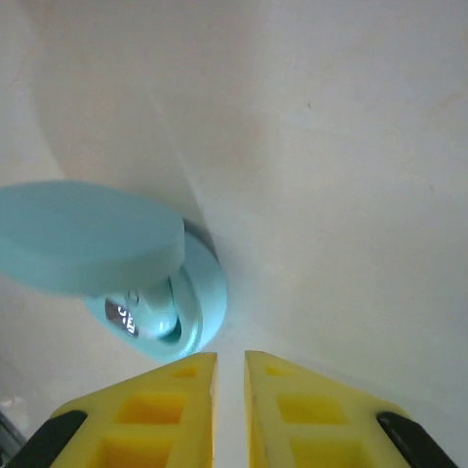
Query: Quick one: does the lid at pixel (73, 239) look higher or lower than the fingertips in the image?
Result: higher
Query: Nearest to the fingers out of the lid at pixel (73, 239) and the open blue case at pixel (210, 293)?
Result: the open blue case
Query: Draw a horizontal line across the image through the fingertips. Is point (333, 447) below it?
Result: yes
